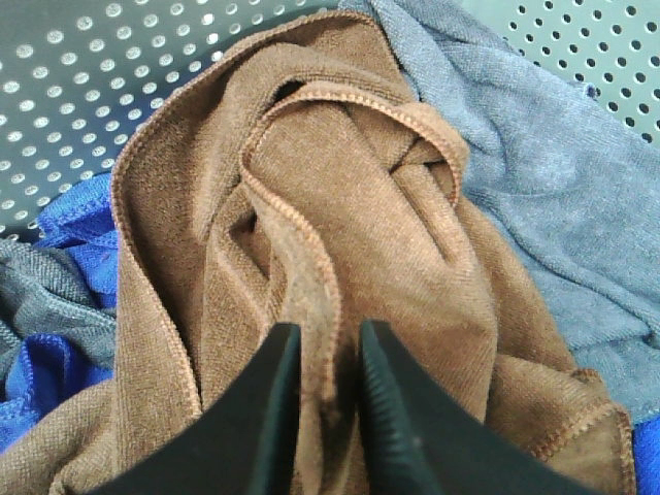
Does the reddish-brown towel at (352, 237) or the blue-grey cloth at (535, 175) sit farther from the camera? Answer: The blue-grey cloth, by depth.
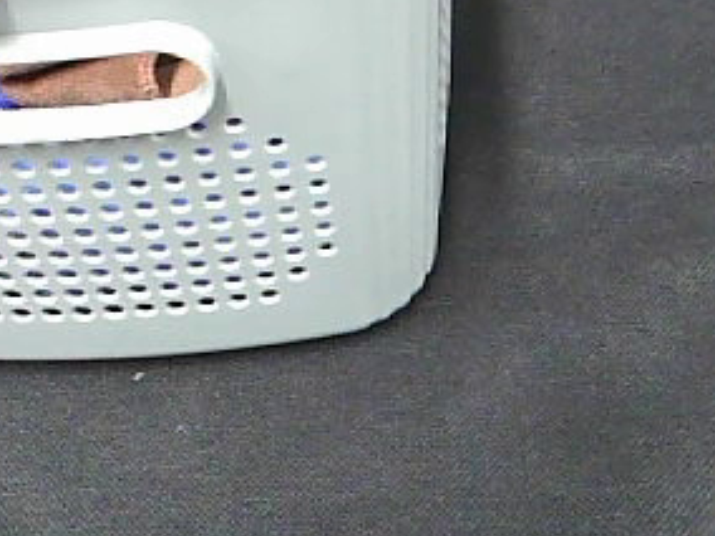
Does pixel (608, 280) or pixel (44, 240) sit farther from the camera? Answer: Pixel (608, 280), by depth.
